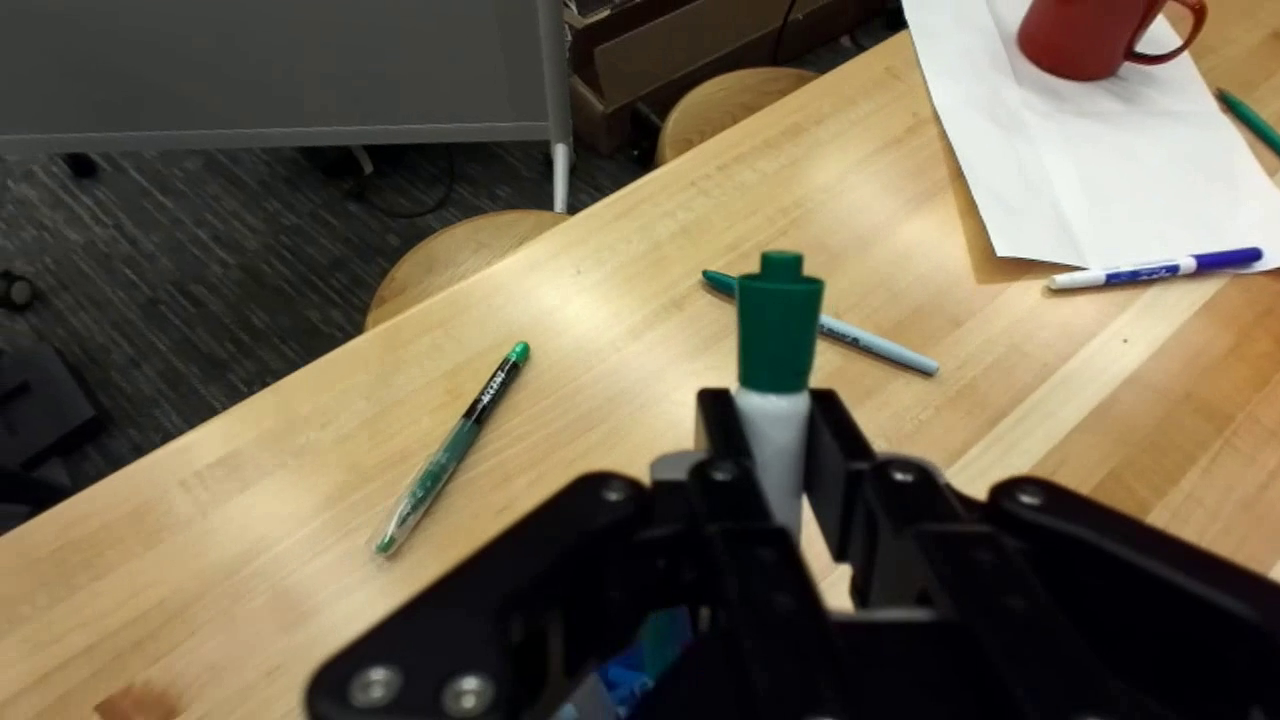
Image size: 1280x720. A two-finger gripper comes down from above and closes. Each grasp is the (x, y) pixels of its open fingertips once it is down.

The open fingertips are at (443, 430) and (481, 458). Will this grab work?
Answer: Yes

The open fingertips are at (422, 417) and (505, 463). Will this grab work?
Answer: Yes

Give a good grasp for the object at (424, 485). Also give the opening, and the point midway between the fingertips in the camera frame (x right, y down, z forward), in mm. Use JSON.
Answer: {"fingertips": [[434, 430], [487, 458]], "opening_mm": 35, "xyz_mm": [-96, 45, 392]}

